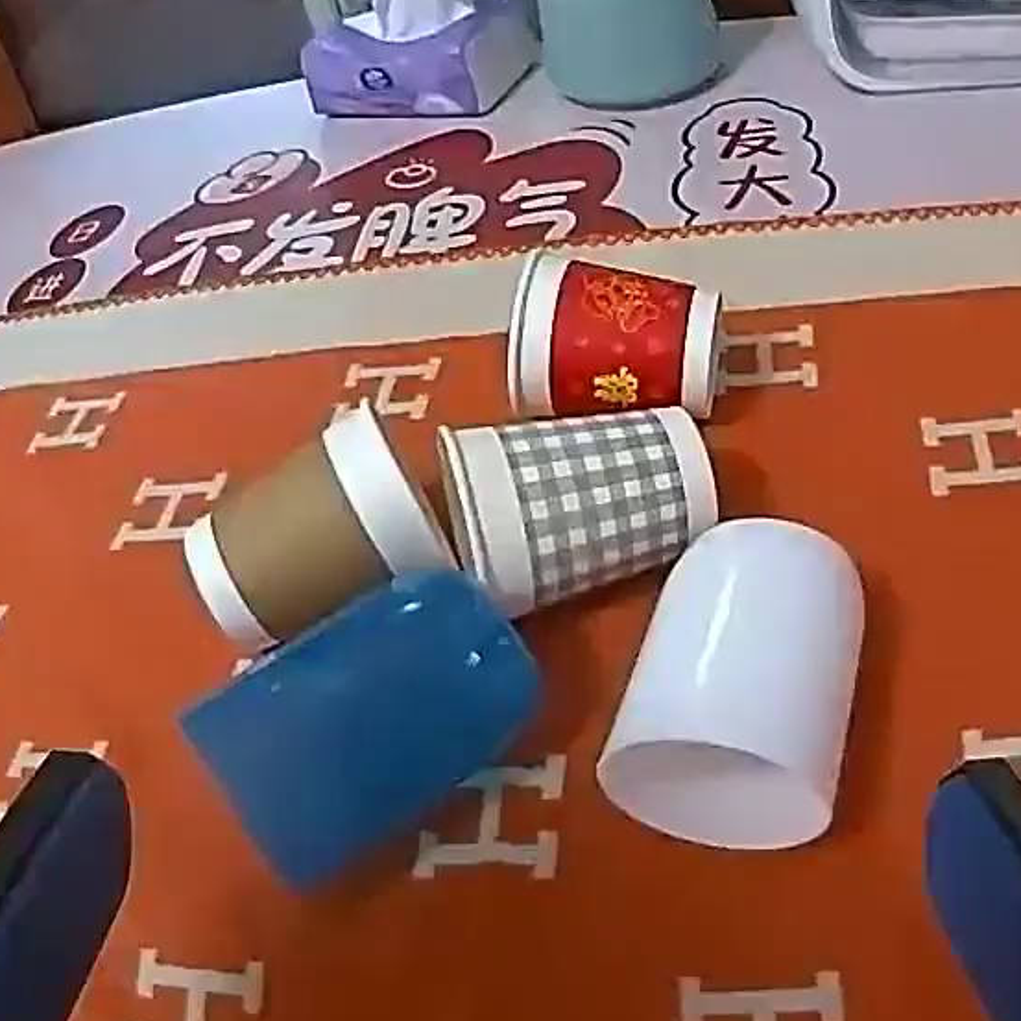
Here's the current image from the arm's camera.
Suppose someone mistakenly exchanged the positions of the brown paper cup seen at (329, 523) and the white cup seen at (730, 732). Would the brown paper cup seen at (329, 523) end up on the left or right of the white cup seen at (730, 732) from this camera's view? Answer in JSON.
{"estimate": "right"}
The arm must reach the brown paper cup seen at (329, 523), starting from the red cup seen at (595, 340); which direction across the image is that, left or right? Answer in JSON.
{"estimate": "left"}
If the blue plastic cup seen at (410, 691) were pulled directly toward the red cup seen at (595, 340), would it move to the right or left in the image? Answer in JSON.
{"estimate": "right"}
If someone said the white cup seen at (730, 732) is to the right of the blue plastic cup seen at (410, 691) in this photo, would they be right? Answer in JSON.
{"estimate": "yes"}
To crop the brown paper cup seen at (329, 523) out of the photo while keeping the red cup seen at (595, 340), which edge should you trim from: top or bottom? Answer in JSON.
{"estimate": "bottom"}
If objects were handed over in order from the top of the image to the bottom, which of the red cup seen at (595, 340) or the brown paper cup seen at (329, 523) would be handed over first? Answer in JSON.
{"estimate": "the red cup"}
